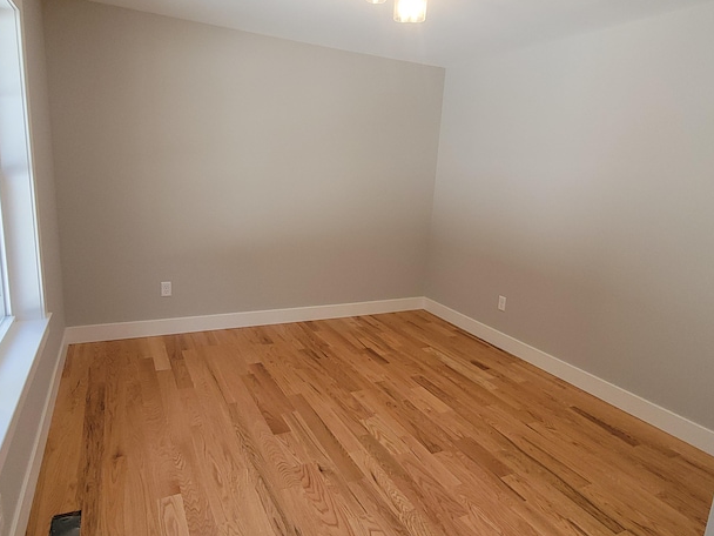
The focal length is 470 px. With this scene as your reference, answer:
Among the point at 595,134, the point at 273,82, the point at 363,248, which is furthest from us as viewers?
the point at 363,248

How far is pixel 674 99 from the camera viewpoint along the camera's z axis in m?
2.52

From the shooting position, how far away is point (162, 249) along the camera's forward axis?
345 cm

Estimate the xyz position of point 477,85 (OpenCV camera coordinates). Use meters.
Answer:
(0.97, -1.48, 3.82)

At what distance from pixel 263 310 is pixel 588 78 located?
113 inches

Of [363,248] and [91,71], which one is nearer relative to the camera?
[91,71]

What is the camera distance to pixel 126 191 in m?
3.27

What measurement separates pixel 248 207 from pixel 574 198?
2333mm

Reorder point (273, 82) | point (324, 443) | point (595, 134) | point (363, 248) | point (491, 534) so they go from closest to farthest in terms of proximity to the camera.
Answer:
point (491, 534) → point (324, 443) → point (595, 134) → point (273, 82) → point (363, 248)

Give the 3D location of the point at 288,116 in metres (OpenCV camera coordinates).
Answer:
(-0.53, -1.17, 3.66)

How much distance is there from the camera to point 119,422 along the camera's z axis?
2409 mm

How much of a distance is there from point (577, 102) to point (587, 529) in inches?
96.0

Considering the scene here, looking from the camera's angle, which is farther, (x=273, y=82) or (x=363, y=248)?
(x=363, y=248)

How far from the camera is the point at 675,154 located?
8.31 feet

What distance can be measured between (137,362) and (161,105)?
68.7 inches

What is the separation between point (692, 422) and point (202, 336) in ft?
10.4

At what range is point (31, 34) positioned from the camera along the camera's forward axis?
2.41m

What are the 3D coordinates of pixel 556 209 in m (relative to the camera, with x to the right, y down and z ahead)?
(1.36, -0.40, 3.22)

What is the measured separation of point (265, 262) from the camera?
3.81m

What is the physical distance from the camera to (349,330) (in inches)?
154

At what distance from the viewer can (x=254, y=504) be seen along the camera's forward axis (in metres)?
1.91

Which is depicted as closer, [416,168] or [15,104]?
[15,104]

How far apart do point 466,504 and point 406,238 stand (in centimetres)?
272
